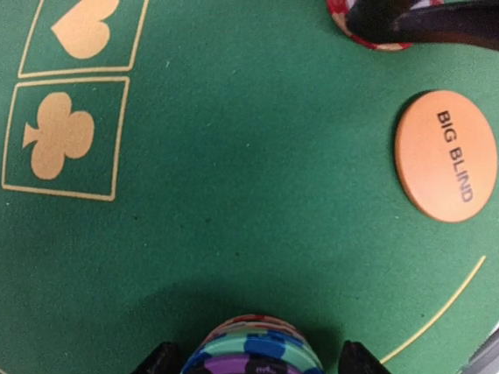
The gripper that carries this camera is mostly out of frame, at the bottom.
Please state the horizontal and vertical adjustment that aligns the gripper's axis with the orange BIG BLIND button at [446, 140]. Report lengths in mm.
right by 66 and up by 69

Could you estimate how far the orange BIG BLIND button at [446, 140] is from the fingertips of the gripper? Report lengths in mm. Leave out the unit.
100

